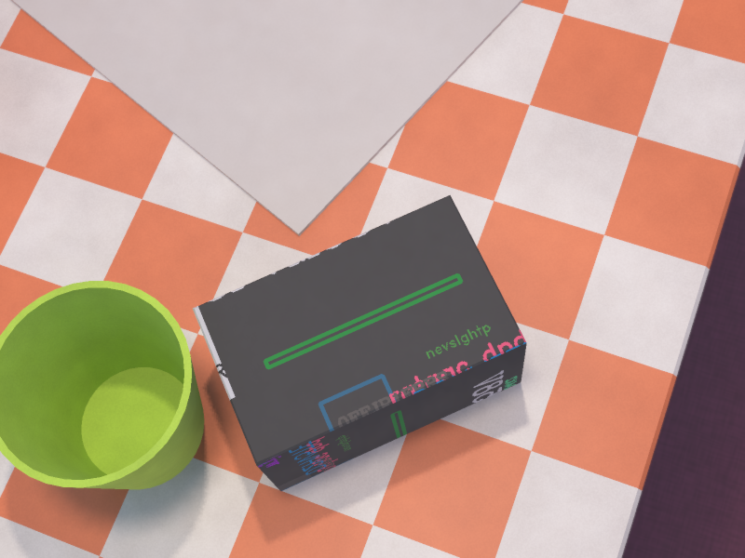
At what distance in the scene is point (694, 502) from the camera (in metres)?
1.096

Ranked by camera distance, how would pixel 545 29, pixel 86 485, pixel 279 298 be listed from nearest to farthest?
pixel 86 485 → pixel 279 298 → pixel 545 29

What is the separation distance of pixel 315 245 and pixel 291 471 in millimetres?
118

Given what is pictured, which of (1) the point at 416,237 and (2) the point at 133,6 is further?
(2) the point at 133,6

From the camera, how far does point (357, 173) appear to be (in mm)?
564

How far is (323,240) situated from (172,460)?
13.3 cm

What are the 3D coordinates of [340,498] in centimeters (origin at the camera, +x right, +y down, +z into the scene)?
(-1.4, 9.8, 51.3)

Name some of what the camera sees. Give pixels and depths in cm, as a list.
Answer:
- box [362,343]: 47.0 cm

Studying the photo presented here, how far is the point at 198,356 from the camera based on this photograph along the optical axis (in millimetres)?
541

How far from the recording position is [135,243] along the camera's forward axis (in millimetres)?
564

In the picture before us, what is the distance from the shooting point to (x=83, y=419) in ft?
1.742

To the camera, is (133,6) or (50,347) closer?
(50,347)

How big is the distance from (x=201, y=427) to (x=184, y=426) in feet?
0.173

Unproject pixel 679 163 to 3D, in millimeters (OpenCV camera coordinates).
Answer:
(147, -56, 554)

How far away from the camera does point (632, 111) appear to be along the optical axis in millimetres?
566

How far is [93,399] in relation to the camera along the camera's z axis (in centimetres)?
53.4

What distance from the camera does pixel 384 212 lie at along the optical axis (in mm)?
558

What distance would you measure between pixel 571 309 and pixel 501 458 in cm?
7.7
